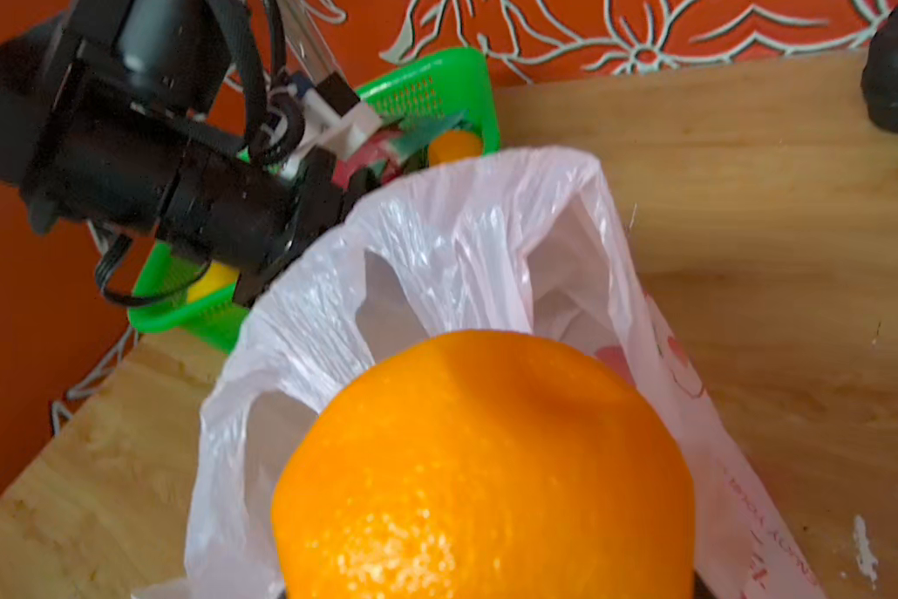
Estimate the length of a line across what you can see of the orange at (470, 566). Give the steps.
True span: about 5.7 cm
Edges: (282, 566), (691, 566)
Span in the image = 691 - 282 = 409 px
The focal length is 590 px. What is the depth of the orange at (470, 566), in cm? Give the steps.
Depth = focal length * true span / span in the image = 590 * 5.7 / 409 = 8.2 cm
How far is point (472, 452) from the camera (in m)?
0.081
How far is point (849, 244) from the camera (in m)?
0.395
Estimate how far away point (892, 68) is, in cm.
40.5
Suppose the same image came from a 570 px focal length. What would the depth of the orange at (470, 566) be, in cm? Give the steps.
Depth = focal length * true span / span in the image = 570 * 5.7 / 409 = 7.9 cm
